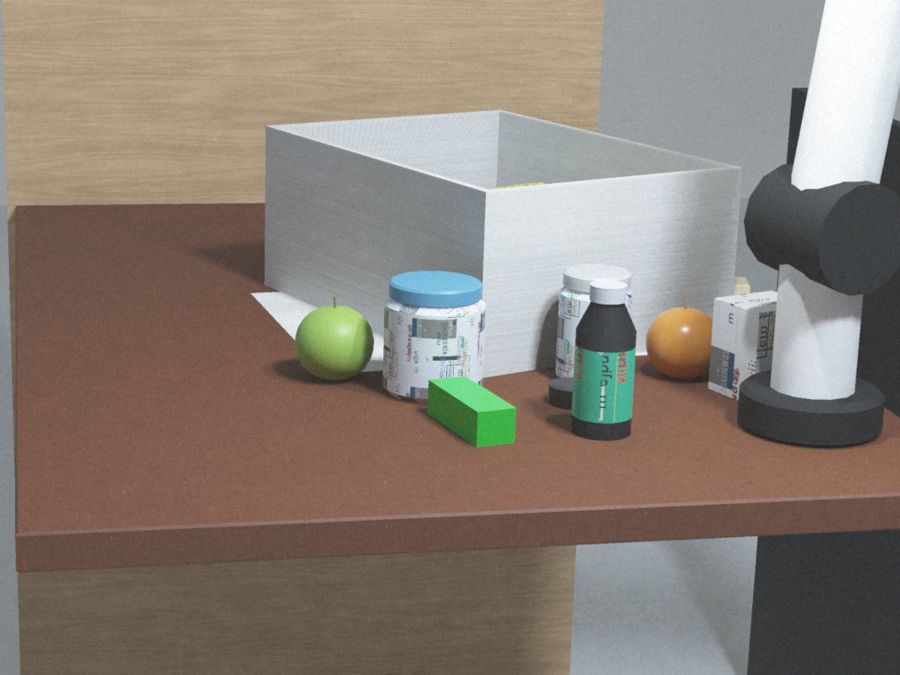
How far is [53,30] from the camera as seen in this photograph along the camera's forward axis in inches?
93.75

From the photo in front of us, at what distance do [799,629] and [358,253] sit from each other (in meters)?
1.06

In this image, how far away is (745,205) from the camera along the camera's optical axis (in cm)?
655.3

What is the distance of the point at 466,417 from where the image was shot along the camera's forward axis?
61.59 inches

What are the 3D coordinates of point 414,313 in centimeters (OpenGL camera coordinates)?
(-3.0, 2.0, -163.8)

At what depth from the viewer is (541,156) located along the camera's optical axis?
83.18 inches

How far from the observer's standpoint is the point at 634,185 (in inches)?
70.48

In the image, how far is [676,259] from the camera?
1.84 meters

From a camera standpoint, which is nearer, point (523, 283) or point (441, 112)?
point (523, 283)

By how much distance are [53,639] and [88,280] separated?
0.72m

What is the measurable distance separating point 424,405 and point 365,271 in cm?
26.4

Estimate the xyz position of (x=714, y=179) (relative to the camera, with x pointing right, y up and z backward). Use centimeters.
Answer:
(25.1, 15.0, -184.4)

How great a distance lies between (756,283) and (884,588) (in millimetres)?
3097

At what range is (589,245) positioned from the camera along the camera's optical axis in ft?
5.83

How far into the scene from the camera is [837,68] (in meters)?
1.53

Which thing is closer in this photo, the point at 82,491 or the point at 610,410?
the point at 82,491

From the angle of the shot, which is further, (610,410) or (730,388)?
(730,388)

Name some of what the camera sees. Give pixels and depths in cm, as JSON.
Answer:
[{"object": "bottle", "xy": [604, 365], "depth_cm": 156.0}, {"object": "block", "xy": [472, 411], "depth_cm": 155.3}]
